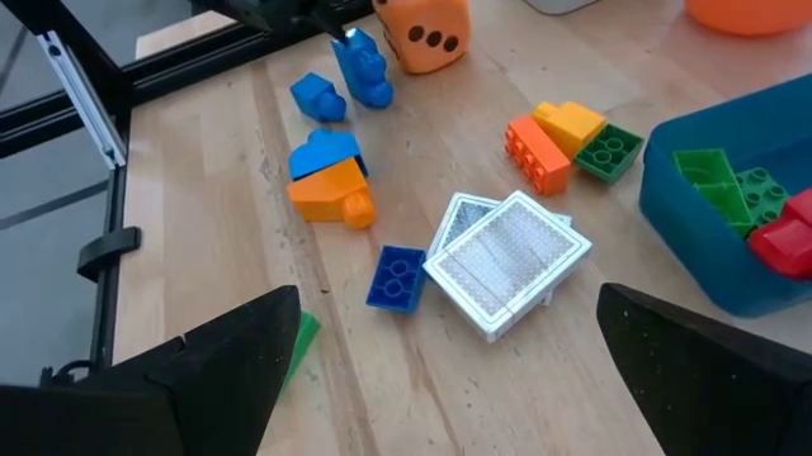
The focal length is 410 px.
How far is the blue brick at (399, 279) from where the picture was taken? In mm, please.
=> Roughly 292 mm from the viewpoint.
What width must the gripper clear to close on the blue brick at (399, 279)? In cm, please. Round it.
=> My estimate is 3 cm.
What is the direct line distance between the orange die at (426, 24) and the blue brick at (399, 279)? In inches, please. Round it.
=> Straight line: 10 in.
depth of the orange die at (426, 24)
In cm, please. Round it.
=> 40 cm from the camera.
